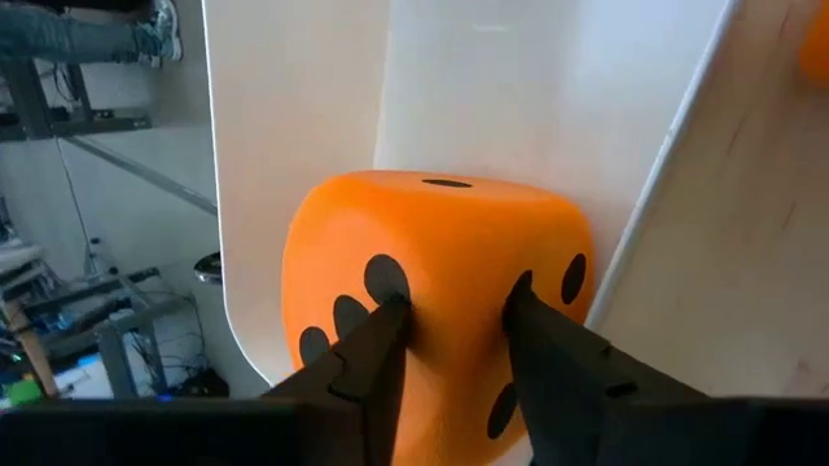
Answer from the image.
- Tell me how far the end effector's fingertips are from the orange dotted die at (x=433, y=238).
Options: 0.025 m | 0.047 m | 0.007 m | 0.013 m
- 0.025 m
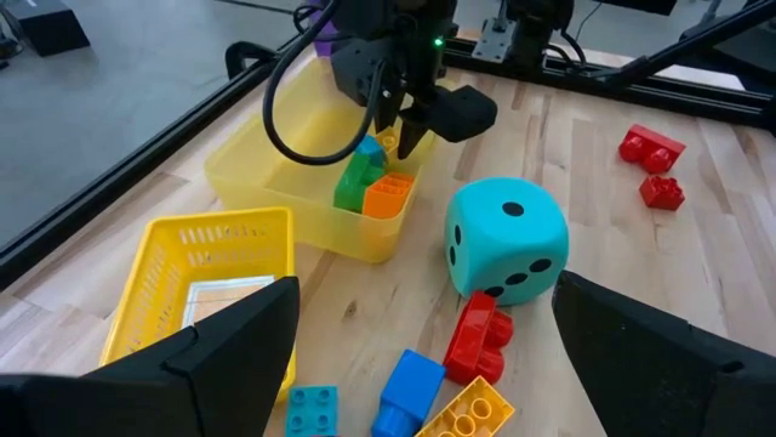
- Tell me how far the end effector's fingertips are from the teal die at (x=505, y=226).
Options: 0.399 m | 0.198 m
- 0.198 m
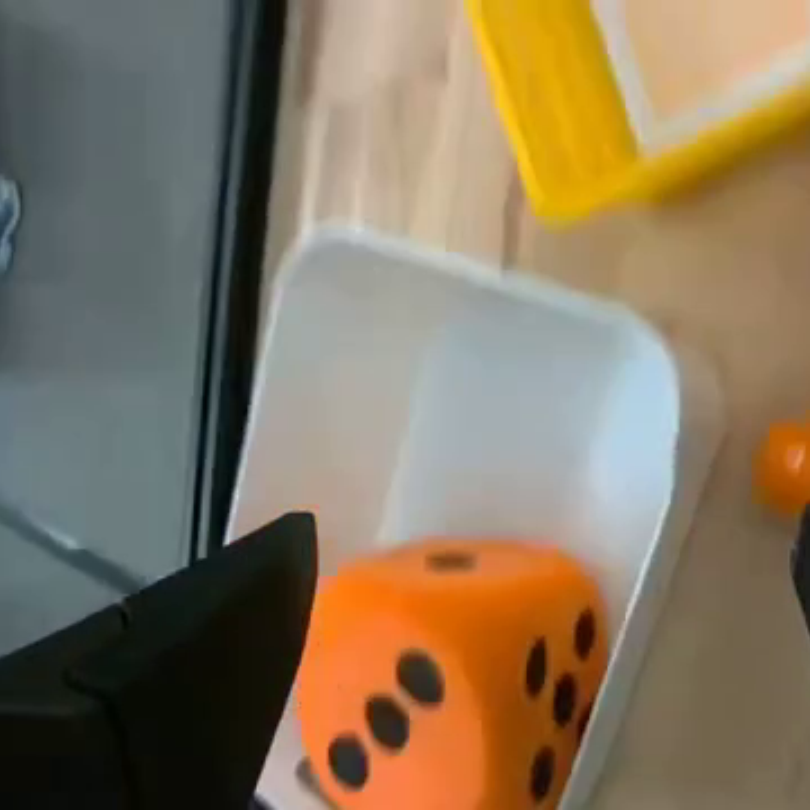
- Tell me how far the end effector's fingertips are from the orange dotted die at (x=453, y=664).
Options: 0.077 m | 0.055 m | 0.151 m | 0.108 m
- 0.108 m
